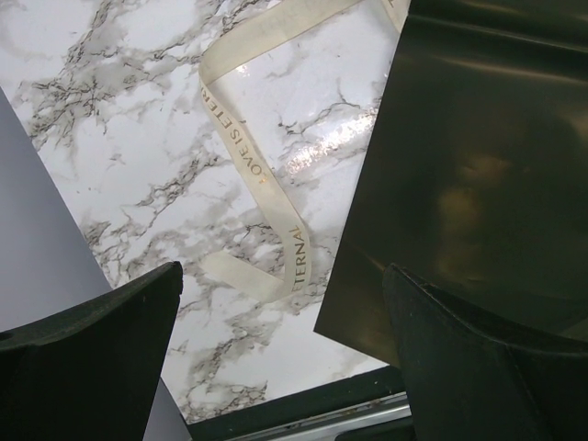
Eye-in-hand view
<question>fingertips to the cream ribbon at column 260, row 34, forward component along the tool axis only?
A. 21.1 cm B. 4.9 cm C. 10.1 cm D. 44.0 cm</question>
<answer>A</answer>
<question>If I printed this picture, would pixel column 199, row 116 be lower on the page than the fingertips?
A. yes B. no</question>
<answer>B</answer>
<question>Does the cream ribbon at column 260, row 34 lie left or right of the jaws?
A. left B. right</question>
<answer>A</answer>
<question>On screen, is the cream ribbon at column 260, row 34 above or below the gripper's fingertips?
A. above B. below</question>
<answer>A</answer>
